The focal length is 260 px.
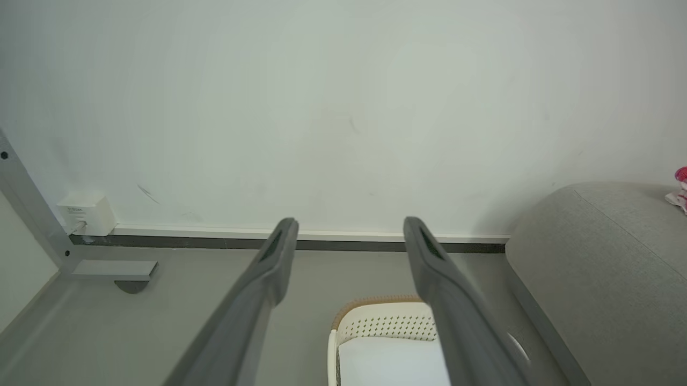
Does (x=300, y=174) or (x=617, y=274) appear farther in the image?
(x=300, y=174)

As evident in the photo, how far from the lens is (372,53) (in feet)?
1.60

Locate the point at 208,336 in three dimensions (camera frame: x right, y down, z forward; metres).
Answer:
(-0.032, 0.032, 0.061)

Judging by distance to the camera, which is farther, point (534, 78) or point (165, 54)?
point (534, 78)

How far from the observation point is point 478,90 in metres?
0.54

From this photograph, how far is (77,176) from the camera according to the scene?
0.58 m

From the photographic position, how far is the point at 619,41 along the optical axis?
498mm

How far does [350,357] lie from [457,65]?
1.921 feet

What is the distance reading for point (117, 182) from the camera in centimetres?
60.0

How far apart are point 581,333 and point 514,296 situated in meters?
0.24

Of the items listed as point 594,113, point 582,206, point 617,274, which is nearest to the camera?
point 617,274

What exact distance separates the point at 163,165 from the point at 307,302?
0.46 metres

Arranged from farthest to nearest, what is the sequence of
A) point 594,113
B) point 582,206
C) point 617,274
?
point 594,113 > point 582,206 > point 617,274

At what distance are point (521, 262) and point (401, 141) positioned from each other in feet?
1.32

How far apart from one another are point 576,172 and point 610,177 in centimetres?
12.0

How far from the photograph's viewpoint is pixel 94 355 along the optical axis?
1.571ft

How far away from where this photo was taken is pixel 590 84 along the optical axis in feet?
1.79

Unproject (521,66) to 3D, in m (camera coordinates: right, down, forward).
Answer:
(0.358, -0.280, 0.519)

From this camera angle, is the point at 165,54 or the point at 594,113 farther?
the point at 594,113

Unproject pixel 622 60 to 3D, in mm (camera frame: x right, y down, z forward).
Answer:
(588, -305, 519)

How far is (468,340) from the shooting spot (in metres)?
0.06

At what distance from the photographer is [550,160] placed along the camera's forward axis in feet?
2.15

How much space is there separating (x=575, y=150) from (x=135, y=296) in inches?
44.11
